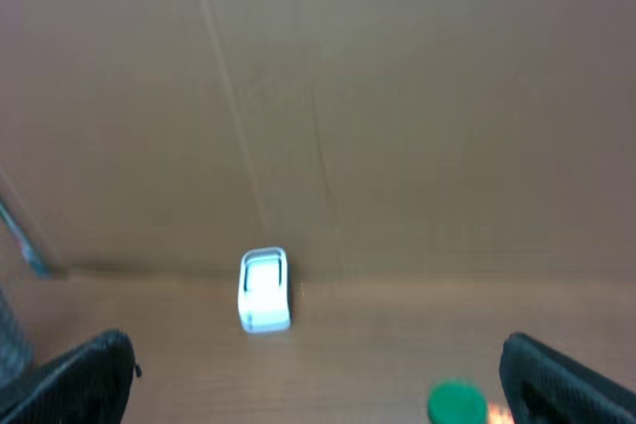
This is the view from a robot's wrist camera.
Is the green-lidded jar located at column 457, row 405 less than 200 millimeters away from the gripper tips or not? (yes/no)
no
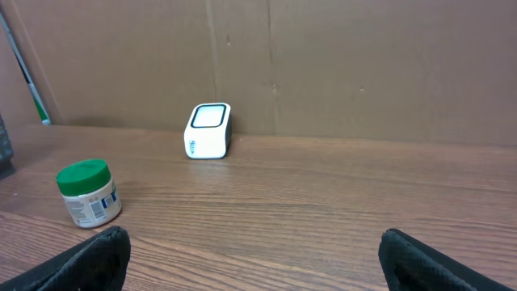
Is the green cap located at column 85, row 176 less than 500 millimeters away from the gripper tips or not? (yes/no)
yes
